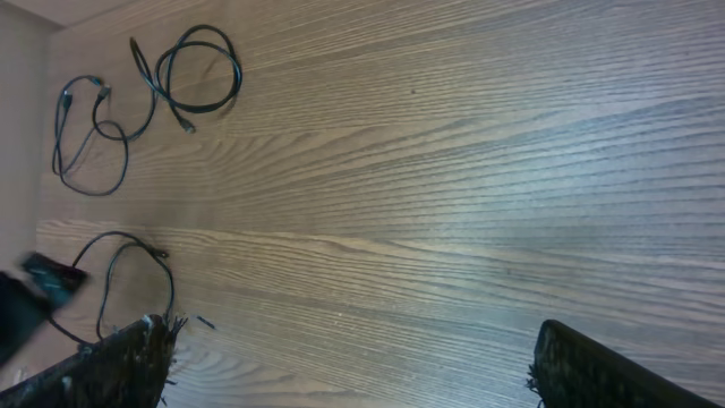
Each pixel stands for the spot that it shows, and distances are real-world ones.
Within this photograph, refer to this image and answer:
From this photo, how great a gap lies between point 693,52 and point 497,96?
0.462ft

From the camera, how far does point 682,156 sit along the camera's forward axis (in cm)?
27.5

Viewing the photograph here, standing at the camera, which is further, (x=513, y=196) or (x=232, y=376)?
(x=232, y=376)

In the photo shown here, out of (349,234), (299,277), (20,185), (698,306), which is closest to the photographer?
(698,306)

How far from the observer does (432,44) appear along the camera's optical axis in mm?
371

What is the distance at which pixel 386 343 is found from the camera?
0.378m

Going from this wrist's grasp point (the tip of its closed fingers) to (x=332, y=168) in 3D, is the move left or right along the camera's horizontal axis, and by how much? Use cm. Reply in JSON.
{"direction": "left", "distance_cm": 3.0}

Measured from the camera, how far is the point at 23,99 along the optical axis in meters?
0.725

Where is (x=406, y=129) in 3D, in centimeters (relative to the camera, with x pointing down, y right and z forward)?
(-7.5, 4.8, 38.0)

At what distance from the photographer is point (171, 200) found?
54.5cm

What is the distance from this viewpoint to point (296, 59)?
45.1cm

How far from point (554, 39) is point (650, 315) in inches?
9.44

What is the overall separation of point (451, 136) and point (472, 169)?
0.039 m

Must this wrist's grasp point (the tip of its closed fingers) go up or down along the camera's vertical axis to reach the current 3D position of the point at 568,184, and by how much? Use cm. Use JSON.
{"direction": "up", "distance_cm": 5.0}

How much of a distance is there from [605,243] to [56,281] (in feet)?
1.702

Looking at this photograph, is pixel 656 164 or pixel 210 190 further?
pixel 210 190

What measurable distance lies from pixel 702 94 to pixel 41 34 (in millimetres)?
1046

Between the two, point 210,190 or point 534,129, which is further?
point 210,190

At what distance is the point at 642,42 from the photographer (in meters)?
0.291

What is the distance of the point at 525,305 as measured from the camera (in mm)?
320

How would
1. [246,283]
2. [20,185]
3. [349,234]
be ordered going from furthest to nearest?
[20,185] → [246,283] → [349,234]

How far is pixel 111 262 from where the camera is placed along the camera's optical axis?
1.996ft

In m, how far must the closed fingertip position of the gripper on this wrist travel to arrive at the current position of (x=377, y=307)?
0.299

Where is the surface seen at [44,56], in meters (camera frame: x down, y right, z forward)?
(-0.299, -0.644, 0.746)

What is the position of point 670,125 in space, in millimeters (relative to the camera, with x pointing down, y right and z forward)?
(-59, 239, 280)

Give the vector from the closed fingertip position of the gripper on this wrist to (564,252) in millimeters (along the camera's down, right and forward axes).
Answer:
(7, 173, 213)

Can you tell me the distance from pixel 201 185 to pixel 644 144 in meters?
0.503
